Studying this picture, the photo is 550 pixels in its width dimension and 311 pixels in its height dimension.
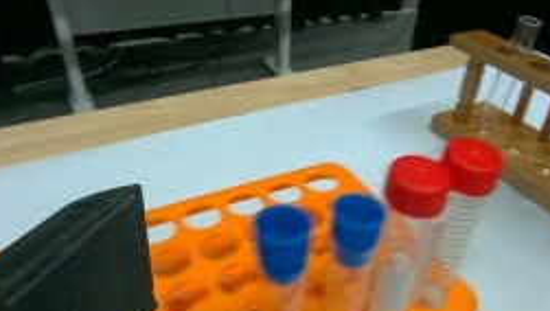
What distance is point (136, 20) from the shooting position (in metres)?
1.686

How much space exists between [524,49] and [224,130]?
23.8 cm

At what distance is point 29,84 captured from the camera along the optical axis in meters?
1.880

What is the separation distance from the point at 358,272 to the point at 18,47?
7.122 feet

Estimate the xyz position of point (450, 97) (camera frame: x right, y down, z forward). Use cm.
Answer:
(17.5, -5.8, 46.1)

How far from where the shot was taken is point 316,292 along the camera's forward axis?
20.1 centimetres

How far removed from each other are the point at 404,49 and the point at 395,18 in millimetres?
445

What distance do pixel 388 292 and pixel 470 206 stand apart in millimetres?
43

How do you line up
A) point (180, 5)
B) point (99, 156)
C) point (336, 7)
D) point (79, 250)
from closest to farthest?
point (79, 250), point (99, 156), point (180, 5), point (336, 7)

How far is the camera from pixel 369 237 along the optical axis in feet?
0.445

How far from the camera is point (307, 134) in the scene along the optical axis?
396 millimetres

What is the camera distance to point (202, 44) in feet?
7.249

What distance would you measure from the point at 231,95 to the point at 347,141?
159 millimetres

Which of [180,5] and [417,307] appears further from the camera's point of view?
[180,5]

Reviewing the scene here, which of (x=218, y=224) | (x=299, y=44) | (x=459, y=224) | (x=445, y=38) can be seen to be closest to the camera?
(x=459, y=224)

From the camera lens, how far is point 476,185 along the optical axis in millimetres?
150

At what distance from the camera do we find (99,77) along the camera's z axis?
191.6 centimetres

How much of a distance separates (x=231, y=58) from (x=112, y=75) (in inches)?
18.74

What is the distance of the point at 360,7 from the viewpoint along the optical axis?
2543 mm

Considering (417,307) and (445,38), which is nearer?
(417,307)

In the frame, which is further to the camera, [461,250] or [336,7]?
[336,7]

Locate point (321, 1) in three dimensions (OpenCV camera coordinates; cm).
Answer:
(23.7, -76.5, 240.7)

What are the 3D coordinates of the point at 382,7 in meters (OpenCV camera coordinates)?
(0.594, -0.810, 2.611)
